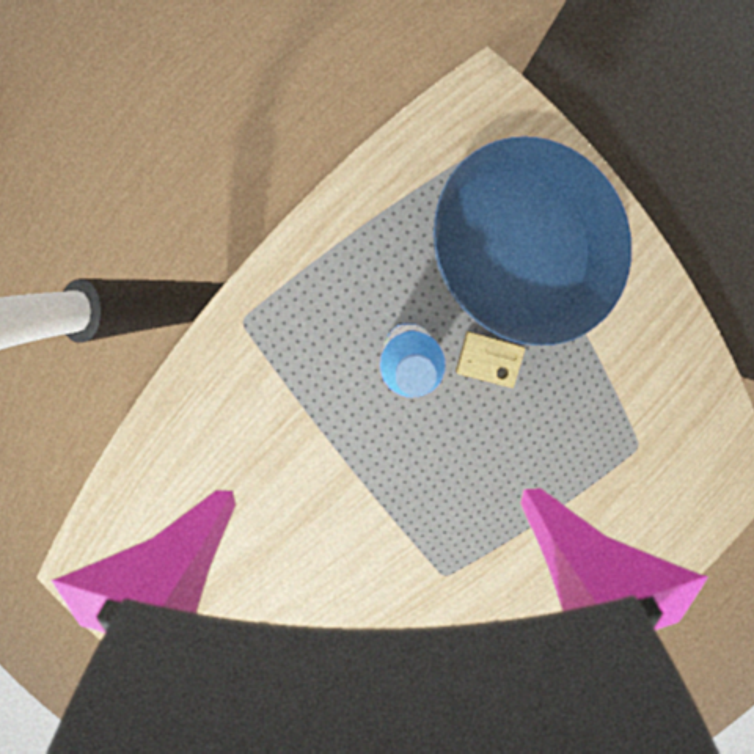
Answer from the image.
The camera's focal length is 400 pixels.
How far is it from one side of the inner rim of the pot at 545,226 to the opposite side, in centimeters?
21
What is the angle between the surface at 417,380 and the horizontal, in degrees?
0
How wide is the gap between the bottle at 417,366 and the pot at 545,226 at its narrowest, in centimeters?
4
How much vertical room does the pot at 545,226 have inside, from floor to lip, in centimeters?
8
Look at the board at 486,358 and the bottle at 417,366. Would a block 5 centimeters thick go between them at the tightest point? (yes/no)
No.
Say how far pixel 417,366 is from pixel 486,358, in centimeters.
17
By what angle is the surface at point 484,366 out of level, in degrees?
0
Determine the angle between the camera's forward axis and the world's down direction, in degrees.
12
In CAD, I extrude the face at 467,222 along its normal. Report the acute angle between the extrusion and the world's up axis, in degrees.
0
